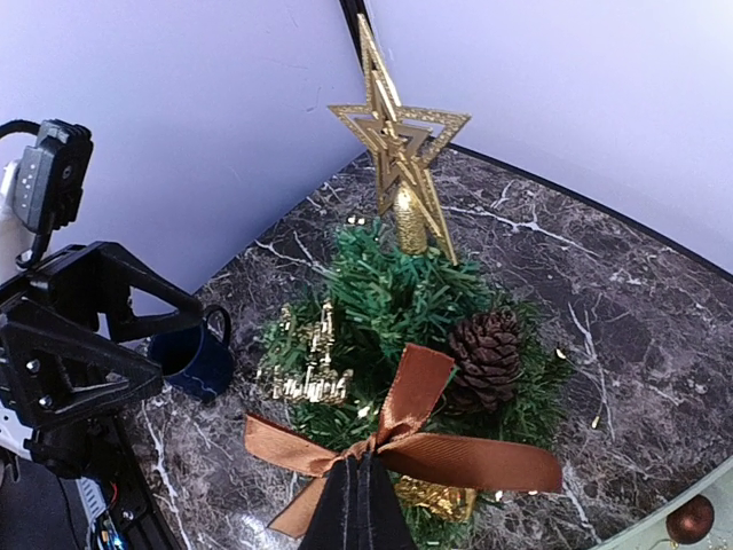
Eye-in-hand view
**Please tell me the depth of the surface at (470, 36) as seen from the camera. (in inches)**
It's roughly 19.2 in from the lens.

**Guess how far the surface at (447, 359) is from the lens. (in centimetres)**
9.8 cm, roughly.

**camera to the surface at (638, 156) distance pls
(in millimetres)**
Depth: 409 mm.

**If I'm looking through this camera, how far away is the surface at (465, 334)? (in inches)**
The camera is 5.8 in from the surface at (465, 334).

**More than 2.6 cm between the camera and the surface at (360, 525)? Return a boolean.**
true

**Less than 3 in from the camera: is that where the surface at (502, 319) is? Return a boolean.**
false

